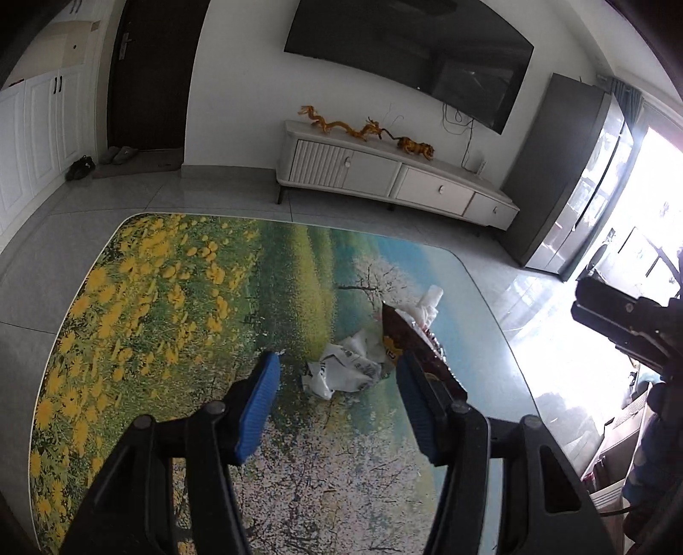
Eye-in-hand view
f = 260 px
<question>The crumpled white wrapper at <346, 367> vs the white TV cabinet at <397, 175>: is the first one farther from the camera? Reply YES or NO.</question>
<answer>NO</answer>
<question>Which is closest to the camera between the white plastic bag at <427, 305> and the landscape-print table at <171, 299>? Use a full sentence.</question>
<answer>Of the white plastic bag at <427, 305> and the landscape-print table at <171, 299>, the one in front from the camera's view is the landscape-print table.</answer>
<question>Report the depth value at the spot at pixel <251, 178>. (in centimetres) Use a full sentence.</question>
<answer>The camera is separated from the spot at pixel <251, 178> by 144.5 cm.</answer>
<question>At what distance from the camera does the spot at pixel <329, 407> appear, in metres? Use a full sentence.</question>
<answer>The range from the camera to the spot at pixel <329, 407> is 0.211 m.</answer>
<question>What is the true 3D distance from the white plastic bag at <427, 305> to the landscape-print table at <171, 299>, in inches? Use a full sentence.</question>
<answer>The actual distance between the white plastic bag at <427, 305> and the landscape-print table at <171, 299> is close to 11.3 in.</answer>
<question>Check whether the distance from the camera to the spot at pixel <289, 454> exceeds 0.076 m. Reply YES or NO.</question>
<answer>YES</answer>
